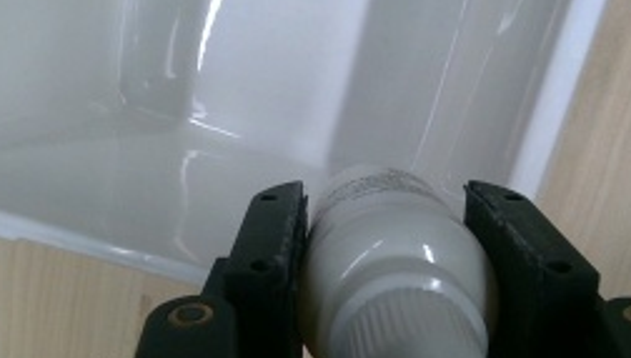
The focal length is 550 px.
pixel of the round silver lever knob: No round silver lever knob in this image.
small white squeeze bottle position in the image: (x=396, y=291)
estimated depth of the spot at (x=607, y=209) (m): 0.250
